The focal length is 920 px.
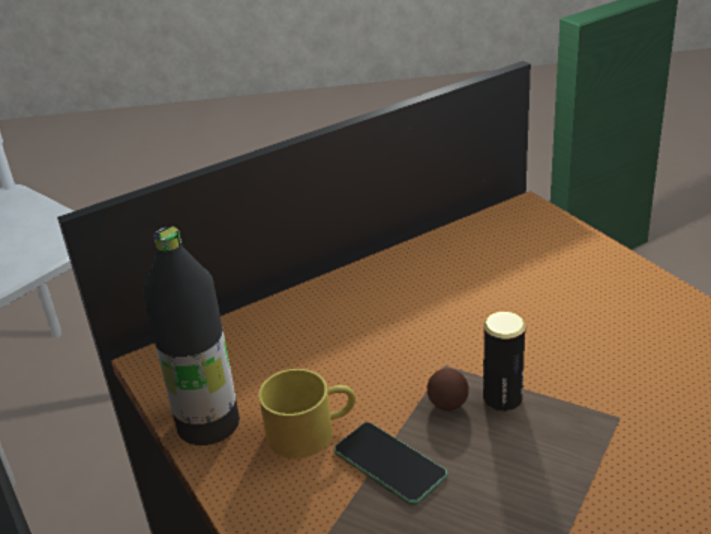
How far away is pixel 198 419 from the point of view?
1202 mm

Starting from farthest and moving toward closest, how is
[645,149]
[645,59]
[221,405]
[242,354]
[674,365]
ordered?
[645,149] → [645,59] → [242,354] → [674,365] → [221,405]

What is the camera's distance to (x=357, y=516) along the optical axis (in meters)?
1.112

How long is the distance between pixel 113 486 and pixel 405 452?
3.427ft

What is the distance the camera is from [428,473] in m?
1.150

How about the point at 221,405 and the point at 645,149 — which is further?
the point at 645,149

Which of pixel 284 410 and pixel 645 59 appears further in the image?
pixel 645 59

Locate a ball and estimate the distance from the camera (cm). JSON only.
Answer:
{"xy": [447, 389], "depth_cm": 121.6}

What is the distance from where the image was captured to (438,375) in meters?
1.229

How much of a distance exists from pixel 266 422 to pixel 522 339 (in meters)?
0.347

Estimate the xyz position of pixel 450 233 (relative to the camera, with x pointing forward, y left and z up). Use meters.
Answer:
(1.618, -0.167, 0.059)

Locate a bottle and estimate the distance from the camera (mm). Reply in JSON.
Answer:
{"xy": [189, 342], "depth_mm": 1131}

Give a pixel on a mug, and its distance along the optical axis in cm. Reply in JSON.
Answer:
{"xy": [305, 426], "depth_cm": 117.0}

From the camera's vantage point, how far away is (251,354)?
1380mm

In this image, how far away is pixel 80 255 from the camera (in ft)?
4.302

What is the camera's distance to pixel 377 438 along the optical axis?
3.954ft

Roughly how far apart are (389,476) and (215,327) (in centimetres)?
28.6

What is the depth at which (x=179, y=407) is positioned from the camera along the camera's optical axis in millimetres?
1198

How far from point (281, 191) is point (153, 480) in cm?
56.0

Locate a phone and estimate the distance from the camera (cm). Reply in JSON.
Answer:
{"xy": [390, 462], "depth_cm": 116.9}

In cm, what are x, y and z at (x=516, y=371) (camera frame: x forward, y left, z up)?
(120.2, -21.0, -13.6)
